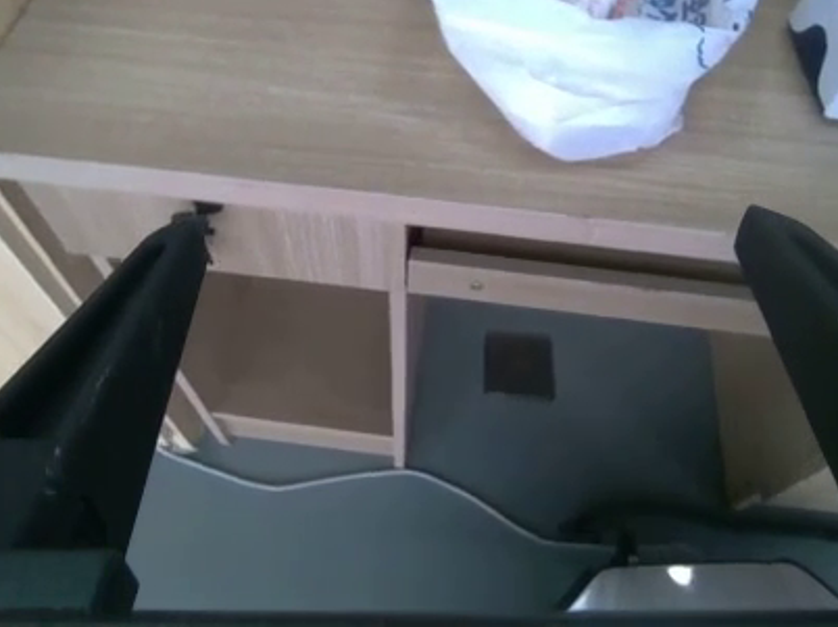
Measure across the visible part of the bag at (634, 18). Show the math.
True size ≈ 19.1 cm
Opposite edges: (438, 18), (749, 18)
Apparent size = 749 − 438 = 311 px
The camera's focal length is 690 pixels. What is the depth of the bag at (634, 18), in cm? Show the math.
Distance = focal length × true size ÷ apparent size = 690 × 19.1 ÷ 311 = 42.4 cm
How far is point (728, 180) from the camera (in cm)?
44.0
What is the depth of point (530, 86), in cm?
41.6
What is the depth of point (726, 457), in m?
1.020
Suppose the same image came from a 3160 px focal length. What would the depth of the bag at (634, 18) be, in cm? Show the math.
Distance = focal length × true size ÷ apparent size = 3160 × 19.1 ÷ 311 = 194.1 cm
